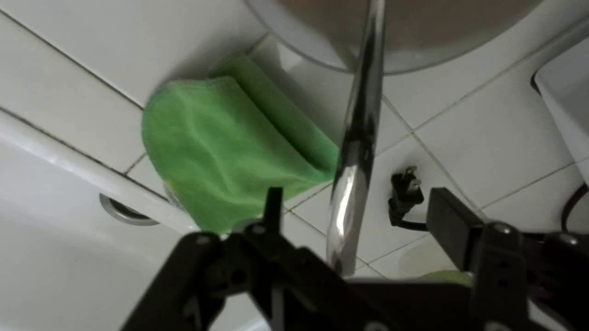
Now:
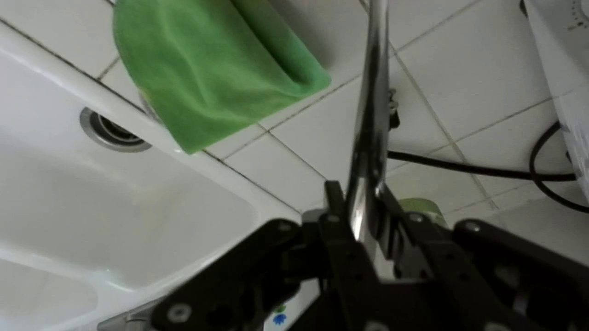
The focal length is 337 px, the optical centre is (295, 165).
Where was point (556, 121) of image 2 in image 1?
[582, 184]
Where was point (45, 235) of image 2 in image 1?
[61, 317]
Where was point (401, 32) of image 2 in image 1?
[417, 114]
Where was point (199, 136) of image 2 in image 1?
[222, 220]
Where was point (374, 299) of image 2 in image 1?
on the gripper
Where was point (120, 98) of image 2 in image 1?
[145, 189]
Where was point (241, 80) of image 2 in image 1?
[265, 171]
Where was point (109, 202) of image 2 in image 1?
[125, 276]
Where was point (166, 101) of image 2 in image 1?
[190, 190]
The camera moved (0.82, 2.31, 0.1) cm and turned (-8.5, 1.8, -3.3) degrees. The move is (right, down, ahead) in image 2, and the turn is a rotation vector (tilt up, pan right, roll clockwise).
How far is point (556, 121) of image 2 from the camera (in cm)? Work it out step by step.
Same point in image 1: (582, 184)
Lens distortion: small
With the camera's turn undone = (582, 184) rotated by (8.5, -1.8, 3.3) degrees = (564, 150)
Shift in y = 150 - 121 = 29 px
Pixels from centre = 150 - 165 = -15 px
Depth = (focal length · move down - pixels from centre · move ahead) / shift = (337 · 2.31 - (-15) · 0.1) / 29 = (778.47 - (-1.5)) / 29 = 779.97 / 29 = 26.9 cm
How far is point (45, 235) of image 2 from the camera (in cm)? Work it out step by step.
Same point in image 1: (61, 317)
Lens distortion: small
With the camera's turn undone = (61, 317) rotated by (8.5, -1.8, 3.3) degrees = (51, 250)
Shift in y = 250 - 235 = 15 px
Pixels from centre = 250 - 165 = 85 px
Depth = (focal length · move down - pixels from centre · move ahead) / shift = (337 · 2.31 - 85 · 0.1) / 15 = (778.47 - 8.5) / 15 = 769.97 / 15 = 51.3 cm
